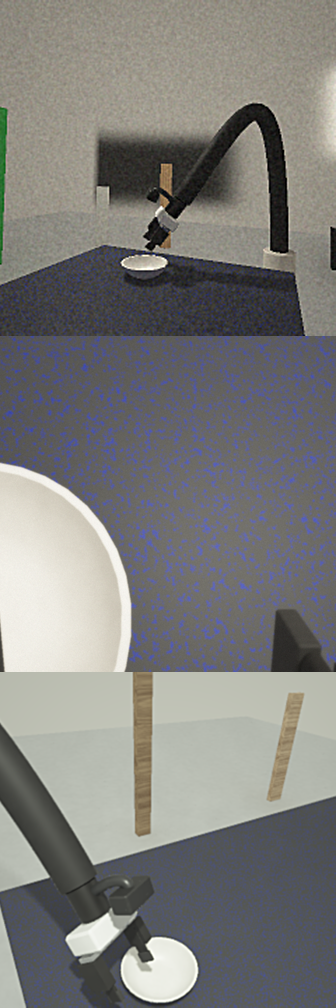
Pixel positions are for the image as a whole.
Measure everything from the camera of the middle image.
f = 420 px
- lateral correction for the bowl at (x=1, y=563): left
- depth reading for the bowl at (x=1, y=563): 16.5 centimeters
